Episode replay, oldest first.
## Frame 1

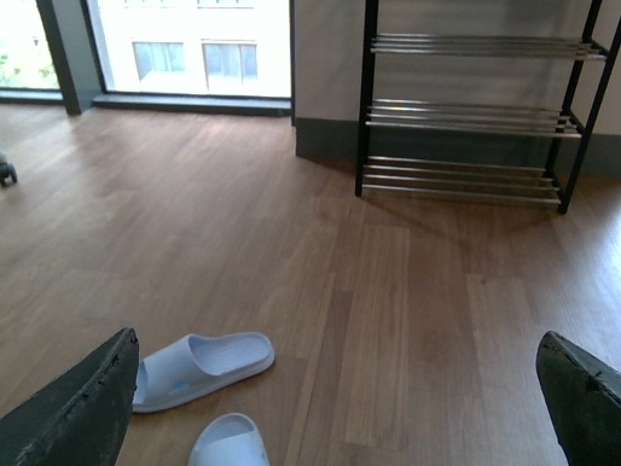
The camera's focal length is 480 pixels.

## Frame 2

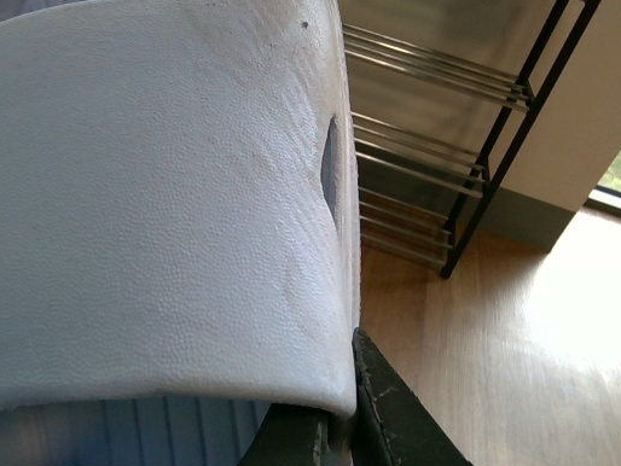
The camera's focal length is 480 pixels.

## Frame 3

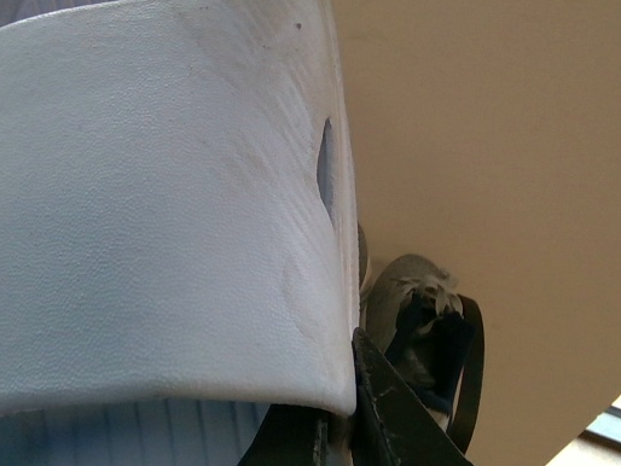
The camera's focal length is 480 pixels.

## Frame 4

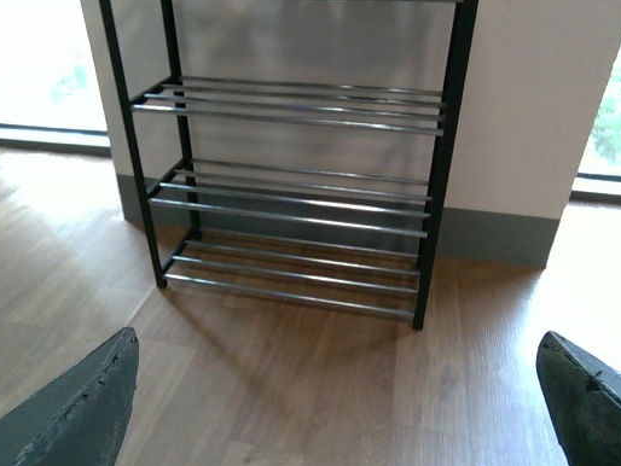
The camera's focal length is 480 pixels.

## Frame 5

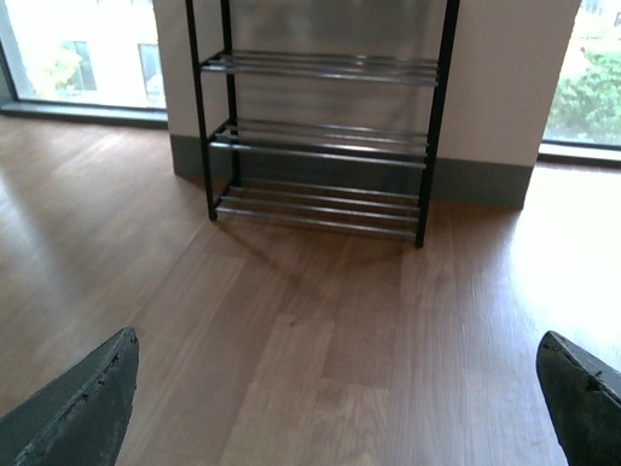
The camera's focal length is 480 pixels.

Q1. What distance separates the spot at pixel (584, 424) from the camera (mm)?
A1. about 85 millimeters

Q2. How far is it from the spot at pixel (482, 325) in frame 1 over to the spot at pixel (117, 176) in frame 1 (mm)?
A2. about 1000 millimeters

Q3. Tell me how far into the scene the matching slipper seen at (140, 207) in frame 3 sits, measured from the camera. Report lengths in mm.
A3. about 68 millimeters

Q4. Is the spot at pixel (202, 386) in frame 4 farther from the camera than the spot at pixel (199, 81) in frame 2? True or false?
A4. true

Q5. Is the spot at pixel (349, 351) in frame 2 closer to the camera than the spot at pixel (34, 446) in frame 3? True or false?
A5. true

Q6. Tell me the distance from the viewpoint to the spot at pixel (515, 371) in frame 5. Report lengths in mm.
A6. about 769 millimeters

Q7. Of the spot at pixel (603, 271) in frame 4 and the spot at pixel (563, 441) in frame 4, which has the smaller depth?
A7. the spot at pixel (563, 441) in frame 4

